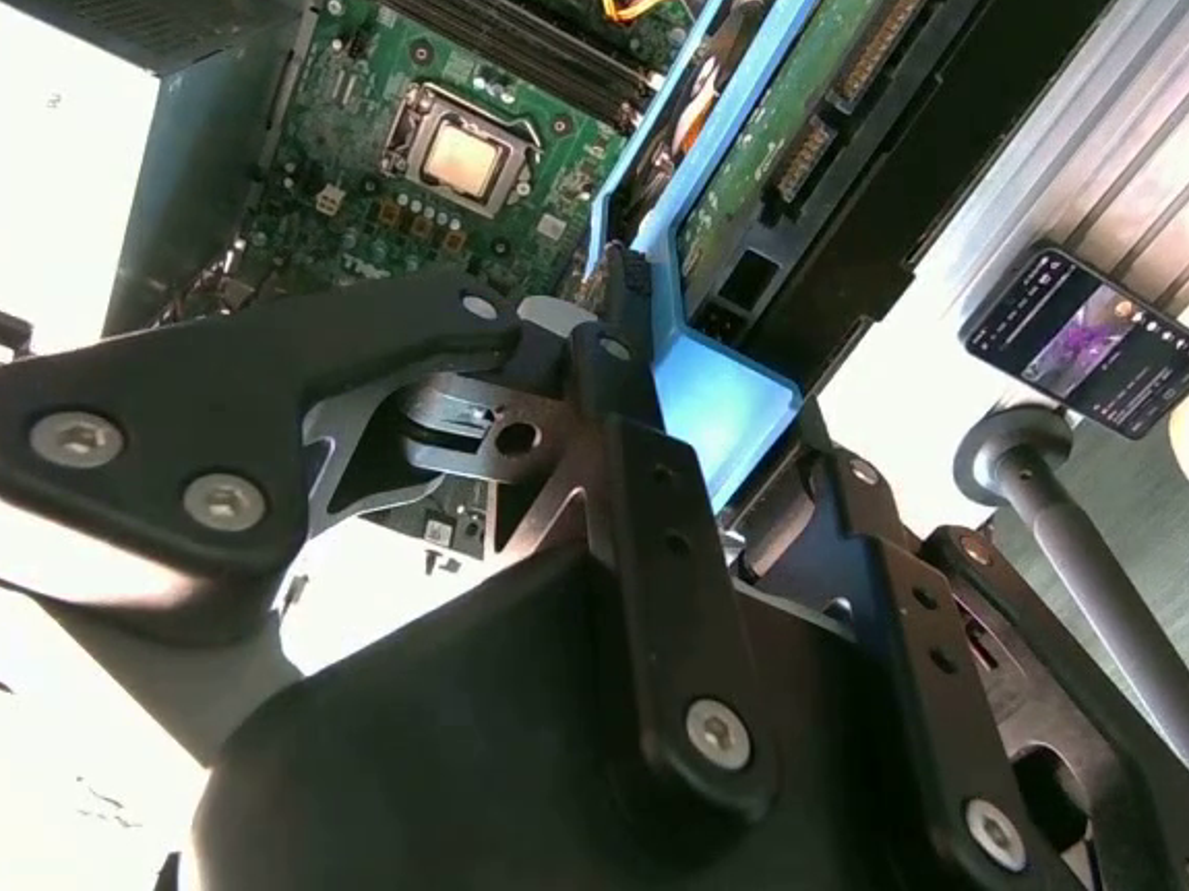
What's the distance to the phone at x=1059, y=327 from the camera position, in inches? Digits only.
19.4
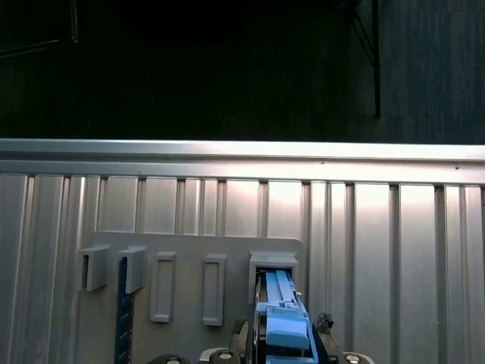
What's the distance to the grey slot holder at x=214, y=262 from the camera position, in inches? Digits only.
10.3
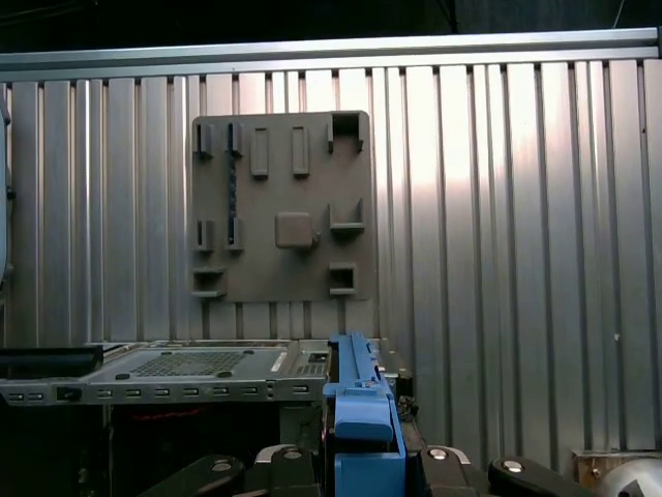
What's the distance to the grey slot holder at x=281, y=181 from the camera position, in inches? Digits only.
18.4
